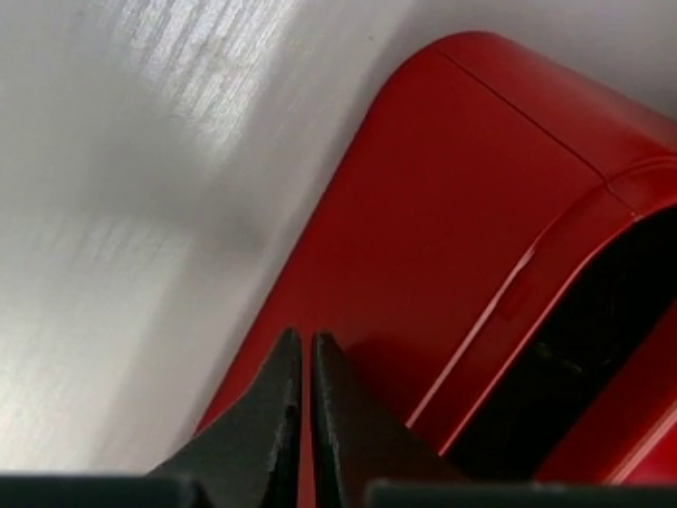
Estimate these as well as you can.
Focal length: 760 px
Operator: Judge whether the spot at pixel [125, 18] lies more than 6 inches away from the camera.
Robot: no
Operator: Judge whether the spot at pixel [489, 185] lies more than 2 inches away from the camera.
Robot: yes
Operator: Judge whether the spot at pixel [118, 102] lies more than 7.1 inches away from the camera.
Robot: no
